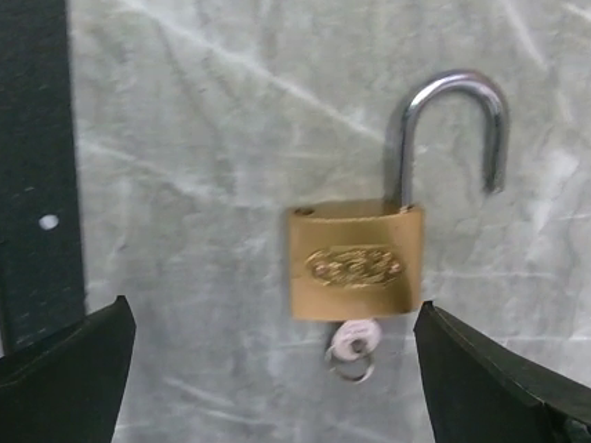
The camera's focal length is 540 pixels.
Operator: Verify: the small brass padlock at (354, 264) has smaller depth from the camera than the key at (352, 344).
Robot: Yes
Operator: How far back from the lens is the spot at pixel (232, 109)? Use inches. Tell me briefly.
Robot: The distance from the camera to the spot at pixel (232, 109) is 5.5 in.
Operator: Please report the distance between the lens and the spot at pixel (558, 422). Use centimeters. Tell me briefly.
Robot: Relative to the camera, the spot at pixel (558, 422) sits at a depth of 7.2 cm.
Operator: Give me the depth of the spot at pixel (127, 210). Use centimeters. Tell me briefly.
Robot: The spot at pixel (127, 210) has a depth from the camera of 15.0 cm.
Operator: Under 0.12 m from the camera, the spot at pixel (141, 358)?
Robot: No
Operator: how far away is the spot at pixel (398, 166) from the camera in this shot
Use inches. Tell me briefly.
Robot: The spot at pixel (398, 166) sits 5.8 in from the camera.
